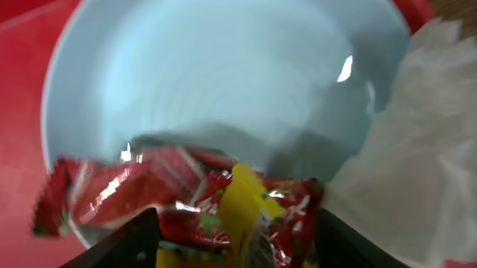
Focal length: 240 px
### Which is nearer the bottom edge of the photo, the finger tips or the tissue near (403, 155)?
The finger tips

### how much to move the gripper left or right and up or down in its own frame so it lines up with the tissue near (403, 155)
Right: 0.066 m / up: 0.023 m

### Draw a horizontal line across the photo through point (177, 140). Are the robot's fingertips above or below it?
Below

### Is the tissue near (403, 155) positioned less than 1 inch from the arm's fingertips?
No

